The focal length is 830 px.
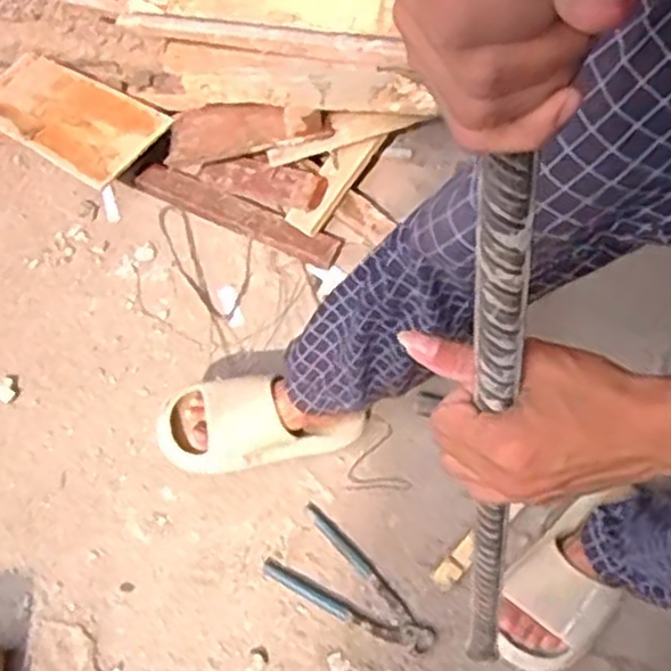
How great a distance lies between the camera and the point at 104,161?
54.18 inches

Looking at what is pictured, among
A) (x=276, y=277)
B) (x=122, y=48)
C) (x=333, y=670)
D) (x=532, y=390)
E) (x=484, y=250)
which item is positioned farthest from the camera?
(x=122, y=48)

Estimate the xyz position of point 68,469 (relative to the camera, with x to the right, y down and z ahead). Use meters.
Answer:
(-0.394, 0.198, 1.217)

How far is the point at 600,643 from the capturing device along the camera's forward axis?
115.0cm

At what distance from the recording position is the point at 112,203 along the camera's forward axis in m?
1.443

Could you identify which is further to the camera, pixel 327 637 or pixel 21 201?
pixel 21 201

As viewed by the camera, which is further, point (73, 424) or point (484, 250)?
point (73, 424)

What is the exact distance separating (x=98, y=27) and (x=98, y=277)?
0.570 m

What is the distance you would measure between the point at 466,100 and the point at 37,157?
1.387 m

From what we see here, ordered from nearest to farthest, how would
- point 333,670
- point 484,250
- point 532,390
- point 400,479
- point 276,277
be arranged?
point 484,250
point 532,390
point 333,670
point 400,479
point 276,277

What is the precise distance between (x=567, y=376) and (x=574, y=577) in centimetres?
72.6

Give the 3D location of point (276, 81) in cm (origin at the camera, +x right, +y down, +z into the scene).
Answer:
(-9.3, -40.2, 127.5)

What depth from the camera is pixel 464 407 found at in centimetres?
49.0

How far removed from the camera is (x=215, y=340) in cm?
133.4

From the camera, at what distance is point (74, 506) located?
1191 millimetres

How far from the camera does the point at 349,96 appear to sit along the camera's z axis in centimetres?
127.4

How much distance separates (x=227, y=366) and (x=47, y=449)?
300 mm

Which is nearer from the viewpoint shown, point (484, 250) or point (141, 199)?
point (484, 250)

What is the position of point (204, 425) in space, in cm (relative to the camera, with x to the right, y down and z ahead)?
(-17.5, 11.8, 110.4)

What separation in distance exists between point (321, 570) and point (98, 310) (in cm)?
54.5

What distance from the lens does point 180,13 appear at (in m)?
1.270

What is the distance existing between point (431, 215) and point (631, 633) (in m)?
0.721

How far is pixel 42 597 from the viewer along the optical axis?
112.4 centimetres
